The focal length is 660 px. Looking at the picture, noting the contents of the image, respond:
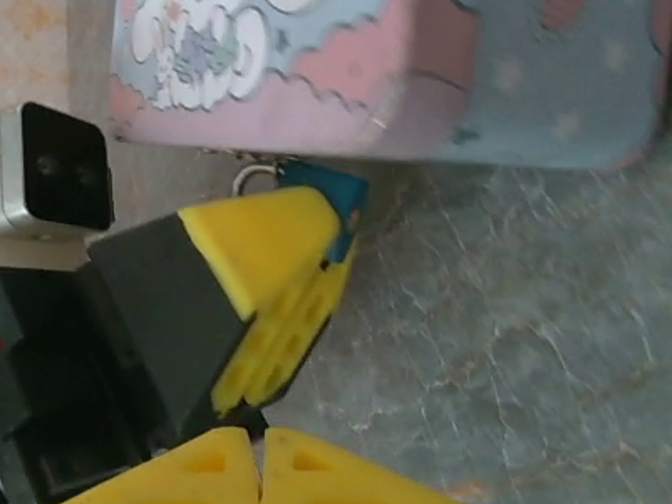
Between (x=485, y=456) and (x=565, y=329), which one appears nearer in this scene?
(x=565, y=329)

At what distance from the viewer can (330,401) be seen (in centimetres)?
26.8

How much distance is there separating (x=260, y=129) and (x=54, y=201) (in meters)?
0.097

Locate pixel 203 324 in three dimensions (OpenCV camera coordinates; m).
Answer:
(-0.034, 0.018, 0.166)

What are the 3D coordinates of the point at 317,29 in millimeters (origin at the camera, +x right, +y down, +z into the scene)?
(-4, -43, 124)

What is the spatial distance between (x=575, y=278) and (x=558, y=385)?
0.028m

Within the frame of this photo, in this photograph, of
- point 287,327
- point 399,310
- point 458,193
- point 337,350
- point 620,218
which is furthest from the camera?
point 337,350

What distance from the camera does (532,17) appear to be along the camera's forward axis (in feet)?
0.395

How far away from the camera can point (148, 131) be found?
0.666 ft

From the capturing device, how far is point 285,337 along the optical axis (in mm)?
187

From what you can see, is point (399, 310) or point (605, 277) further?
point (399, 310)

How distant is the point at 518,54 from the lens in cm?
12.0

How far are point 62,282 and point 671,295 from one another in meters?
0.158

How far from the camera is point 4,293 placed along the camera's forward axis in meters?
0.170

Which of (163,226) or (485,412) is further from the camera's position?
(485,412)

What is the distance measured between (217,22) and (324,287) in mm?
79

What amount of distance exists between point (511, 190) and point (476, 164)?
0.050ft

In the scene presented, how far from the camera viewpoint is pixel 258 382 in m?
0.190

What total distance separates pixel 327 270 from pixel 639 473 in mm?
88

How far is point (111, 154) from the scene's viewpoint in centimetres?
53.9

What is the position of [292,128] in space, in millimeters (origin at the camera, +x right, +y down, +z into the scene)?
(-9, -25, 133)

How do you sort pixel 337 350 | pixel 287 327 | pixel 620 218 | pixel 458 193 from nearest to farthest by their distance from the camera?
pixel 620 218 < pixel 287 327 < pixel 458 193 < pixel 337 350

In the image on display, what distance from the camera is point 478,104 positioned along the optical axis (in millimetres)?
117
